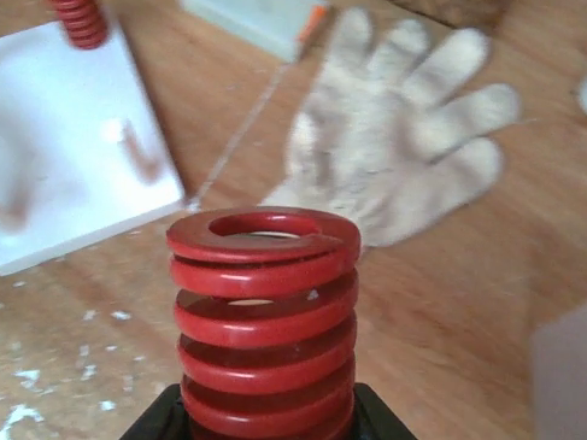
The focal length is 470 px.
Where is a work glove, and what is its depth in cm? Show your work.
Location: (404, 139)
Edge pixels: (310, 91), (500, 171)
Apparent size = √((500 − 310)² + (171 − 91)²) = 206 px
Physical size ≈ 13.3 cm
Depth = focal length × physical size ÷ apparent size = 470 × 13.3 ÷ 206 = 30.3 cm
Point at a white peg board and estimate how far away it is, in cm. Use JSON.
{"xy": [54, 139], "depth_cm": 28.8}
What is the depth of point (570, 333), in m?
0.224
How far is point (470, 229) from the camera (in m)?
0.291
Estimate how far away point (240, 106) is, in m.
0.316
